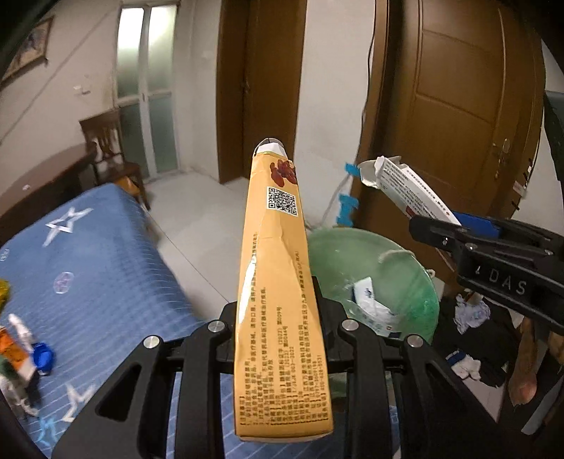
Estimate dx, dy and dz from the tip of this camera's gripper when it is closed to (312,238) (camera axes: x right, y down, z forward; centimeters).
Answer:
(4.4, -2.7, 20.4)

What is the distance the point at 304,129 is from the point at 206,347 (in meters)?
1.322

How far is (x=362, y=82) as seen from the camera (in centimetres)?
84.0

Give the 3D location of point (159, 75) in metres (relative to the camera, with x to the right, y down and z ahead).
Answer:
(-1.241, -1.571, 1.455)

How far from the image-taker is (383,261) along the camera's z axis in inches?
13.56

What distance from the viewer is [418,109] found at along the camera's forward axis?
33.47 inches

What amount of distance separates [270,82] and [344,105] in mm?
807

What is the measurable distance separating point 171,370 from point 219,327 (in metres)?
0.027

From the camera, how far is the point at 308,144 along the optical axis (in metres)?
1.231

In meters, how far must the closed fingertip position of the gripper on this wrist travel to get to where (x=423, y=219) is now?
0.123

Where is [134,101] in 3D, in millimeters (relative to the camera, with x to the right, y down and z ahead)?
(-1447, -1271, 1413)

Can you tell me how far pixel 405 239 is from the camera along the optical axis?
49.84 inches

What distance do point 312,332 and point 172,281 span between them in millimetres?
200

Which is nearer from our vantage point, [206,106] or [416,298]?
[416,298]

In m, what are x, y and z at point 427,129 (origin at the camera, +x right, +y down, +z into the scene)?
(0.760, -0.550, 0.871)

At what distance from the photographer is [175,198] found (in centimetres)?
177.4

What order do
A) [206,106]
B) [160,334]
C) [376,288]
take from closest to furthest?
1. [160,334]
2. [376,288]
3. [206,106]

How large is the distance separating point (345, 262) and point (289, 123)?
1440mm

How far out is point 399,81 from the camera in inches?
33.07

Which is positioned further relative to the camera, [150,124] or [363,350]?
[150,124]

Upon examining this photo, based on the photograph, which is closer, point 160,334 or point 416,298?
point 160,334

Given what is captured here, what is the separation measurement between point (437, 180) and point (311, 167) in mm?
766

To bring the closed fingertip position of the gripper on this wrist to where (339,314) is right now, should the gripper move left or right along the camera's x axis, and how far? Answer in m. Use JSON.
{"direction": "right", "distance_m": 0.023}

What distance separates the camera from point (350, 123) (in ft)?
3.280

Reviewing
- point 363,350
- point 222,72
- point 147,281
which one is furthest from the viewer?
point 222,72

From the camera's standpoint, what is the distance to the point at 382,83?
0.794m

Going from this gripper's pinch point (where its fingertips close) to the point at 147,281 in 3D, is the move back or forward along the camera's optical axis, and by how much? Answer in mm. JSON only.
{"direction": "forward", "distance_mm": 77}
